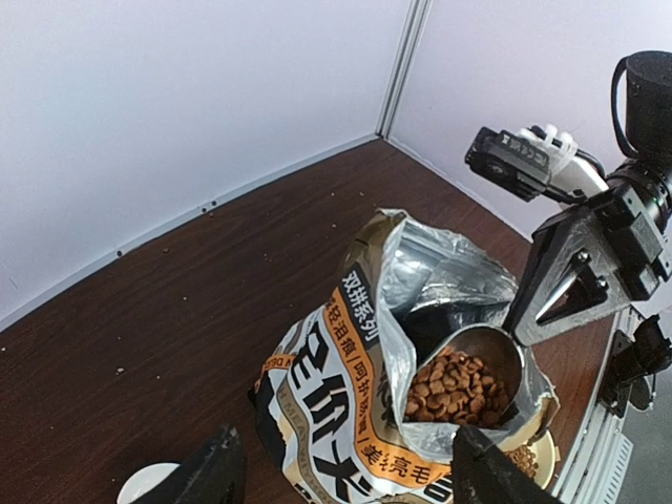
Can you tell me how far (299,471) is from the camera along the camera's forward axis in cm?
21.7

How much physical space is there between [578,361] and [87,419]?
754mm

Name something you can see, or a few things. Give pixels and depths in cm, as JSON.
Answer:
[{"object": "metal scoop", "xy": [475, 362], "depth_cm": 20.1}]

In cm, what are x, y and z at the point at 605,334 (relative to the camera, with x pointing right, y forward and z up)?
(52.1, 56.8, -14.3)

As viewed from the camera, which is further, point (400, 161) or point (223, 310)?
point (400, 161)

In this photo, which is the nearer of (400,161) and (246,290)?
(246,290)

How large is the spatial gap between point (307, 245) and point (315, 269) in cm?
5.1

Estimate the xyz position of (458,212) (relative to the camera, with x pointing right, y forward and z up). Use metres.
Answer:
(0.239, 0.715, 0.105)

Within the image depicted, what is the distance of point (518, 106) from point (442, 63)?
0.199 meters

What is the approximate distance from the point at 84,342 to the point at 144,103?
1.120ft

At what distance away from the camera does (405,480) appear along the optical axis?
0.163 metres

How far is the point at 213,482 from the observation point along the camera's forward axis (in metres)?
0.070

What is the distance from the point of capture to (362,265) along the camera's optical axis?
204mm

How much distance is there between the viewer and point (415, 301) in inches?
10.24

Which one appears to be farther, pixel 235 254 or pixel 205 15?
pixel 235 254

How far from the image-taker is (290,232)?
0.592 metres

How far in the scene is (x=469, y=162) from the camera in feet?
0.708

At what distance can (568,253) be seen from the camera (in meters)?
0.176
